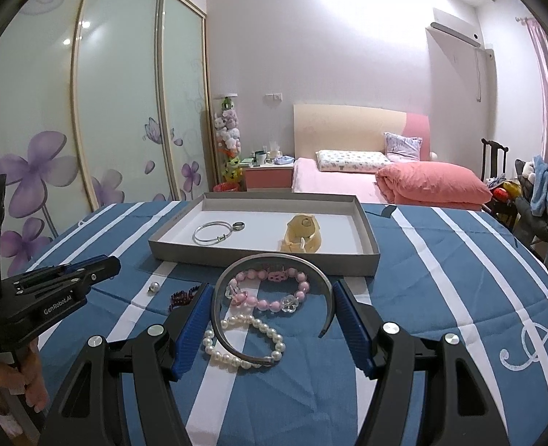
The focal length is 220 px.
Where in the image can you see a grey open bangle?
(270, 262)

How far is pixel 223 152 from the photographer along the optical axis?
2.177m

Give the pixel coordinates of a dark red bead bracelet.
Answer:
(181,297)

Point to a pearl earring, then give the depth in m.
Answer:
[154, 287], 0.251 m

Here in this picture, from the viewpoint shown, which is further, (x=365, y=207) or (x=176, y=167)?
(x=176, y=167)

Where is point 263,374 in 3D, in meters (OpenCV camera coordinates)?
(-0.009, 0.130, 0.161)

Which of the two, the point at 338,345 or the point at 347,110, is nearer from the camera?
the point at 338,345

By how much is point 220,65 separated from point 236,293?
2.491 m

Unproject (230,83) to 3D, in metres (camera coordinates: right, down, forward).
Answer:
(-0.455, -1.475, 2.002)

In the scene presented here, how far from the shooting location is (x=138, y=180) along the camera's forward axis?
1.233 meters

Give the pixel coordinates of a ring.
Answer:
(239, 226)

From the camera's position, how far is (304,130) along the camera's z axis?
82.60 inches

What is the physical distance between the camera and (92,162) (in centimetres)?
83.6

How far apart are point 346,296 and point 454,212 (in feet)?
1.732

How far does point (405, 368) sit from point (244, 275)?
0.768ft

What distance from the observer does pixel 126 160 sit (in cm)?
110.4

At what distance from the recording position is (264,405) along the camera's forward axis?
134 millimetres

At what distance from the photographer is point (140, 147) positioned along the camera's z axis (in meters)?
1.218

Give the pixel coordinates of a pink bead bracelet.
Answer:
(270, 289)

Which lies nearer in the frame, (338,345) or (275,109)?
(338,345)

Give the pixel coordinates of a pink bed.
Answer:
[383,173]

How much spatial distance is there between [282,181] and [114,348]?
2.052 metres

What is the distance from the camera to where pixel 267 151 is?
227.5 cm
